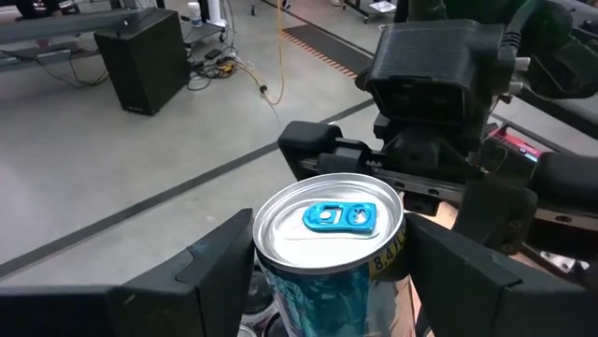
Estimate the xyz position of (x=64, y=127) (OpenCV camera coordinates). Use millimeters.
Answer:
(-1631, -299, 2055)

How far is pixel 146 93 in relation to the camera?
209.2 centimetres

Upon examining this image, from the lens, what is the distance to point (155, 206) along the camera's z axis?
1.655 meters

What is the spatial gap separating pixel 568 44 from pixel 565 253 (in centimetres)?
11.9

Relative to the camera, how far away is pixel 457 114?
0.474ft

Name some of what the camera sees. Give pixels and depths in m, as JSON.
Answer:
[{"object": "black speaker box", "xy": [145, 58], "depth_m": 1.999}]

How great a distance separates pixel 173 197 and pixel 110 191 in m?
0.356

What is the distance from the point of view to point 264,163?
1972 mm

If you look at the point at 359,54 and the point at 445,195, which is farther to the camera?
the point at 359,54

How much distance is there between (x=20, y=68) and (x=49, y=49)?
24.2 centimetres

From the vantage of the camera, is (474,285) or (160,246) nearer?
(474,285)

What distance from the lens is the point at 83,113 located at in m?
2.180

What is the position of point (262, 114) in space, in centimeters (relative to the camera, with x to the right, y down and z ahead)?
(-31.0, -44.4, 237.4)

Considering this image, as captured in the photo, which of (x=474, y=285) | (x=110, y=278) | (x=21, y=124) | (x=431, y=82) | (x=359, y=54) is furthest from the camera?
(x=359, y=54)

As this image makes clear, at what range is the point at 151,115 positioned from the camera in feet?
7.301

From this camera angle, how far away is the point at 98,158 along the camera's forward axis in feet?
6.154

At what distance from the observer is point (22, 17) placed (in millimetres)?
2151

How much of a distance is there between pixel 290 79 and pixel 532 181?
280.9cm
